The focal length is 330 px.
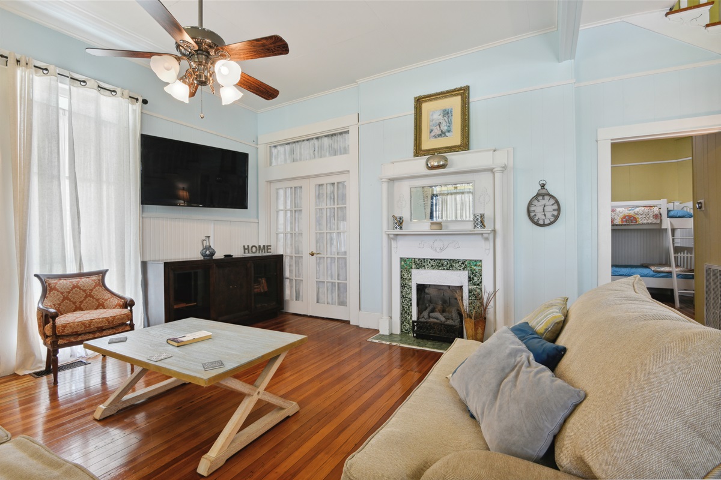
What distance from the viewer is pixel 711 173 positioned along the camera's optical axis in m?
3.24

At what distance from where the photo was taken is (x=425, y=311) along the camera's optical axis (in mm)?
3896

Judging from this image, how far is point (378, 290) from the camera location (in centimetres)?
423

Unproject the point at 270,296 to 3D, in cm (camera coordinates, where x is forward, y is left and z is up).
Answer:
(484, 133, -83)

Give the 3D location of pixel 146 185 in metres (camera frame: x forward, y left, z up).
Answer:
(3.73, 2.43, 0.62)

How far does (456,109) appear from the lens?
3734 millimetres

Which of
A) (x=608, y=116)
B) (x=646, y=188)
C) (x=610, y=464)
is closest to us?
(x=610, y=464)

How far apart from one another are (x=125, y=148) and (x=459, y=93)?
3723mm

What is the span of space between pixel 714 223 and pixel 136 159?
5.97 metres

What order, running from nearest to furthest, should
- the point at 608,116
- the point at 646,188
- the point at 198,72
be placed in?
1. the point at 198,72
2. the point at 608,116
3. the point at 646,188

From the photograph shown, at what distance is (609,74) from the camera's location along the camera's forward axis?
3195 millimetres

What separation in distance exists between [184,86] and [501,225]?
3056mm

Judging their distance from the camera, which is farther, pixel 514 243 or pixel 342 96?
pixel 342 96

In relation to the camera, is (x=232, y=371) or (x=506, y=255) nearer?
(x=232, y=371)

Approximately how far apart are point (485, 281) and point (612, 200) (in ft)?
16.2

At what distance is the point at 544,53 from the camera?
335 centimetres

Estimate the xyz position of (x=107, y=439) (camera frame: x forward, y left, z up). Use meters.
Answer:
(1.85, 1.42, -1.12)

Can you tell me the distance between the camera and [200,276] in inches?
157

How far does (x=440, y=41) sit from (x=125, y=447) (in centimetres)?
425

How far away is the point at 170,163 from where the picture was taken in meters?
3.93

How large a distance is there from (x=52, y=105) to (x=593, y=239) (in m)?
5.27

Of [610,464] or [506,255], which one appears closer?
[610,464]

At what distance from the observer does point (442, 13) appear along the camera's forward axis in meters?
3.07
